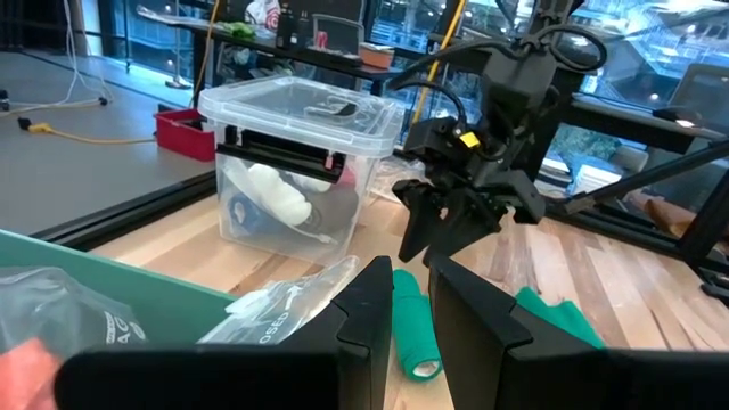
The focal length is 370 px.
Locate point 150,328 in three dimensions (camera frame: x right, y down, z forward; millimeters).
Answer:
(-110, 60, 185)

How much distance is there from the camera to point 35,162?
7.612 feet

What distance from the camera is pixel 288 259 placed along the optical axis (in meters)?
0.44

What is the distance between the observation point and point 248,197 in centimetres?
42.1

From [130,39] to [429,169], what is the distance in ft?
15.97

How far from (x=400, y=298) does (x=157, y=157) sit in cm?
290.4

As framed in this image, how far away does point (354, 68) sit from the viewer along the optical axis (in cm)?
219.8

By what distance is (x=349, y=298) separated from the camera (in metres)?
0.08

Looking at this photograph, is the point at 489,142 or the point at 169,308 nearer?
the point at 169,308

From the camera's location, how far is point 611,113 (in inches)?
36.32

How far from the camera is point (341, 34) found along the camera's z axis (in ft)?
7.68

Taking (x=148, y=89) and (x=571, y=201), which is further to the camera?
(x=148, y=89)

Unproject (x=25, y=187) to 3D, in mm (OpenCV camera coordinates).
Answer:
(-1938, -129, 2064)

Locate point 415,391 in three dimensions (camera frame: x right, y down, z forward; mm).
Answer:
(40, 155, 313)

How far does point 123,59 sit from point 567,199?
4.96m

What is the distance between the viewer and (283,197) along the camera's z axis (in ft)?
1.39

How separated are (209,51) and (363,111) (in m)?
2.87

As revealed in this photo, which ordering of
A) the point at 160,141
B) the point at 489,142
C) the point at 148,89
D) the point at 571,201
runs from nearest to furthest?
the point at 489,142
the point at 571,201
the point at 160,141
the point at 148,89

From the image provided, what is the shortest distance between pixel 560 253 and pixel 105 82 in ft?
15.09

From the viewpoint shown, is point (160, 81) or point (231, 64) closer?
point (231, 64)

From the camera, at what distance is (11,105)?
295.8cm

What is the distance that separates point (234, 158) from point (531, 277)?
1.394ft

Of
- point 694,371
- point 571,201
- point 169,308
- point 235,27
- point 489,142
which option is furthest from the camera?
point 235,27
